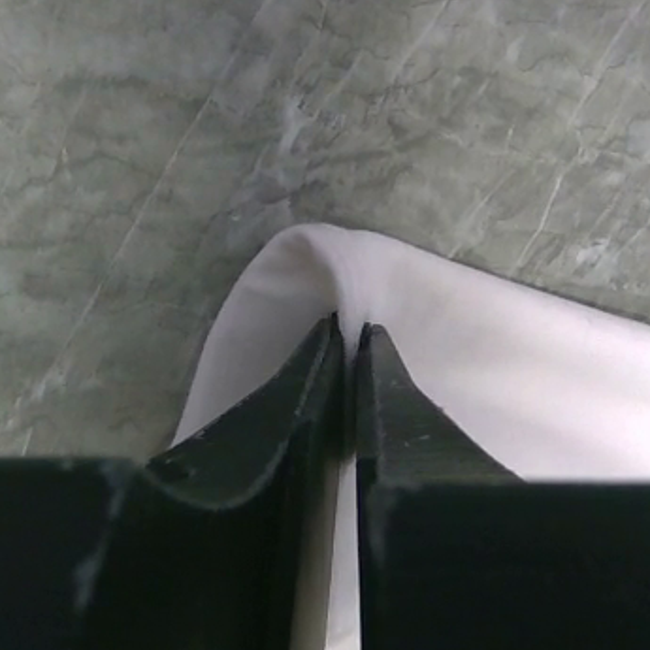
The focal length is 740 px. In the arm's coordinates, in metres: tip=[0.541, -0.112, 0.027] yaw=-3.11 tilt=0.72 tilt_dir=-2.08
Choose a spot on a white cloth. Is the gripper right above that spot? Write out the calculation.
White cloth: at (569, 390)
Spot straight below the gripper: (338, 323)
Gap right in the image ≈ 0.063 m
Gap up in the image ≈ -0.029 m
Image right, in the arm's axes = (cos(yaw), sin(yaw)) = (cos(-3.11), sin(-3.11)) = (-1.000, -0.032)
Image up, in the arm's axes = (-sin(yaw), cos(yaw)) = (0.032, -1.000)
Move = gap right × image right + gap up × image up = 0.063 × (-1.000, -0.032) + (-0.029) × (0.032, -1.000) = (-0.064, 0.027) m
Goal = tip + move = (0.541, -0.112) + (-0.064, 0.027) = (0.477, -0.085) m
Distance to move = √((-0.064)² + 0.027²) = 0.069 m
Lined up (within 0.02 m)? 0.069 ≥ 0.02, so no
